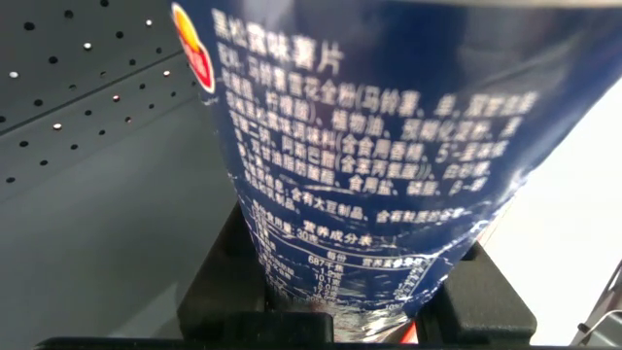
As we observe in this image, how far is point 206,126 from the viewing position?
29.8cm
